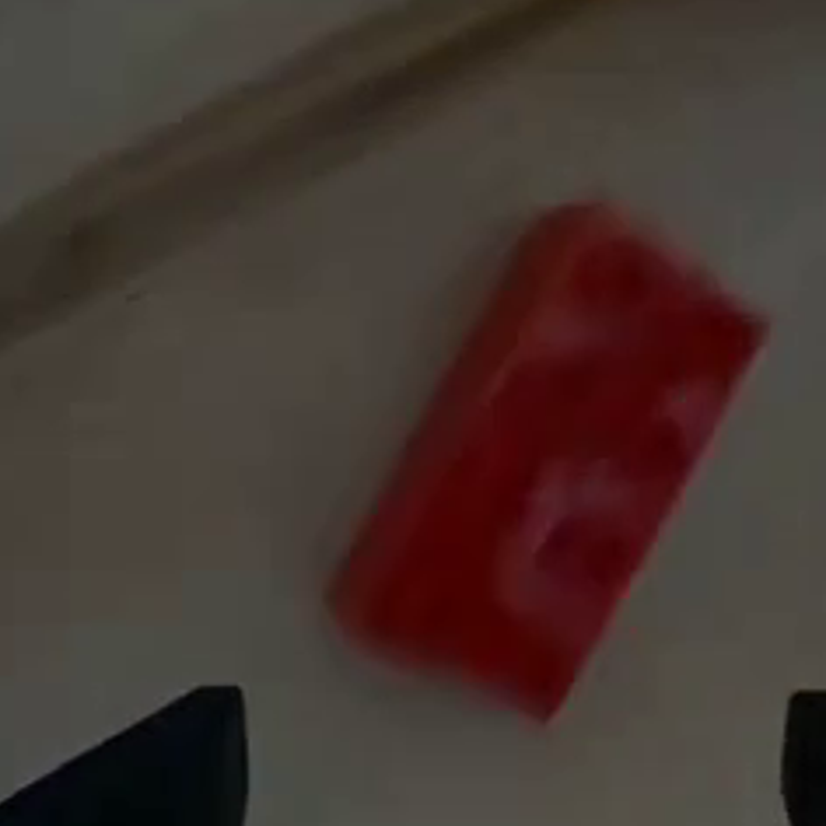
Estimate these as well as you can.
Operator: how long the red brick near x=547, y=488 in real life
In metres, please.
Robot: Around 0.064 metres
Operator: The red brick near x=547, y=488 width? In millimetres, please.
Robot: Around 37 millimetres
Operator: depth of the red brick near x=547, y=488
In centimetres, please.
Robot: Around 15.1 centimetres
